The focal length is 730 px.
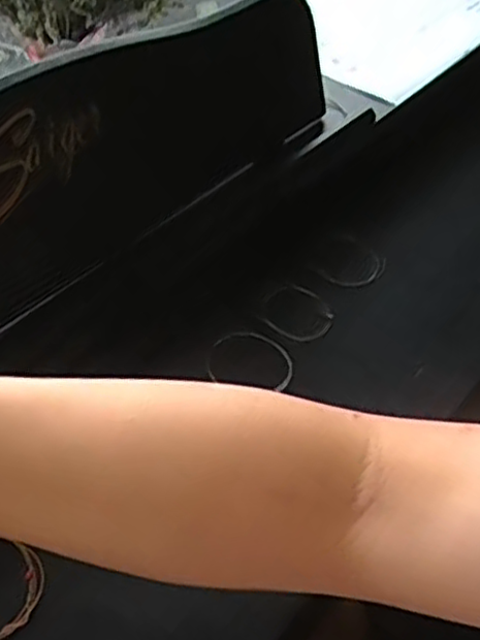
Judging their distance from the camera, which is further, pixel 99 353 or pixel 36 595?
pixel 99 353

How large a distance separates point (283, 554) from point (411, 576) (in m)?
0.051

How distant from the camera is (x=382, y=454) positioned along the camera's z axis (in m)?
0.297

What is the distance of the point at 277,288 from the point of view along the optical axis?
0.604m

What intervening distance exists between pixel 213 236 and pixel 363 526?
391 mm

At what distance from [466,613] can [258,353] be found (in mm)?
308

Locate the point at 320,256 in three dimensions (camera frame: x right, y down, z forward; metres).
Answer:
(0.069, -0.055, 0.629)

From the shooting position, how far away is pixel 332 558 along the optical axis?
0.989ft

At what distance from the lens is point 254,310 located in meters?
0.602

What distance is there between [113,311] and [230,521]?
41.4cm

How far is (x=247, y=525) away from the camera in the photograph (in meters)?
0.299

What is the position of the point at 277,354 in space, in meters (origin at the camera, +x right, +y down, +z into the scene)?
(0.029, 0.027, 0.571)

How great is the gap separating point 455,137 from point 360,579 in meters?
0.912

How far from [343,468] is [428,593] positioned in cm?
5.8

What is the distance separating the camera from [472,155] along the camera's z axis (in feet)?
3.652

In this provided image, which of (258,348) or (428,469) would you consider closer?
(428,469)

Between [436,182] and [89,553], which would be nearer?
[89,553]

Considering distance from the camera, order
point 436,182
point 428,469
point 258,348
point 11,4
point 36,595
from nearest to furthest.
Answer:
1. point 428,469
2. point 36,595
3. point 258,348
4. point 11,4
5. point 436,182

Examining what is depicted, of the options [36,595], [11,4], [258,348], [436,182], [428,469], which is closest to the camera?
[428,469]

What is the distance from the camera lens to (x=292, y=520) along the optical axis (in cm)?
29.5

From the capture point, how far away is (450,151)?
3.676 ft

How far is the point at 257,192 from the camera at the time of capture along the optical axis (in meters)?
0.638

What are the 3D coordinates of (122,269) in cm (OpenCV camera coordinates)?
(-11.0, -4.6, 67.0)
